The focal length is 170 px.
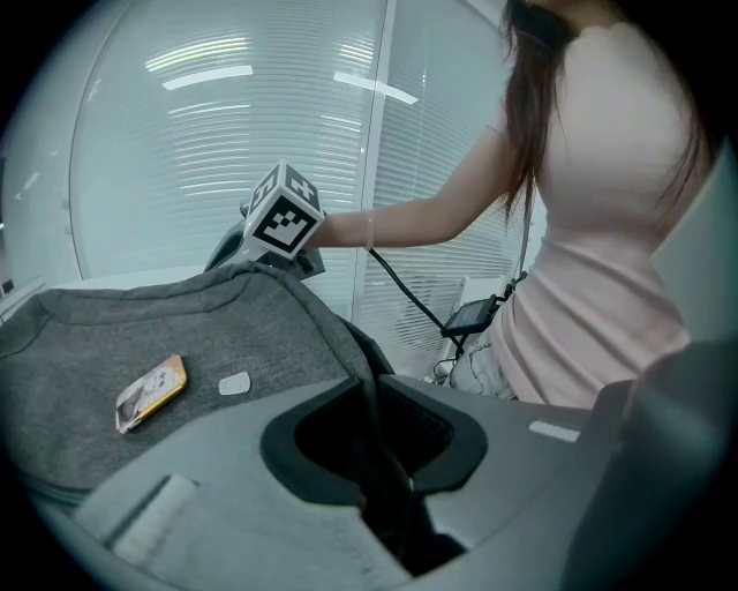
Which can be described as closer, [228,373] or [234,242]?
[228,373]

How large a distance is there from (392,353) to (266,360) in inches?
28.34

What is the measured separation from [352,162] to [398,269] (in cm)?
38.8

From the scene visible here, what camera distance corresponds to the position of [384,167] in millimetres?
467

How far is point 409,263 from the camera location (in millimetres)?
639

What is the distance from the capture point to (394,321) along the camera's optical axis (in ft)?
2.280

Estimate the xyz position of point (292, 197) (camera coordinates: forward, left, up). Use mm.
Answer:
(146, 73, 90)

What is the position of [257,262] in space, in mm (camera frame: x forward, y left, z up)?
(182, 131, 35)

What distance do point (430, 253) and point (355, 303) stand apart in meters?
0.354

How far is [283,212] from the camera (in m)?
0.151

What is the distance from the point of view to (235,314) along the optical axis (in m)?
0.149

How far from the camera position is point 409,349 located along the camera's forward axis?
0.801 m

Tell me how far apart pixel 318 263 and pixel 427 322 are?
635 millimetres

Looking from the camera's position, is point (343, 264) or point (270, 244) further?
point (343, 264)

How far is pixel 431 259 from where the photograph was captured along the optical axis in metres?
0.670

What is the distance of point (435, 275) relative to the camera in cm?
70.9

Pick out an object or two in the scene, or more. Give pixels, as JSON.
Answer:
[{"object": "dark strap", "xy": [382, 472]}]
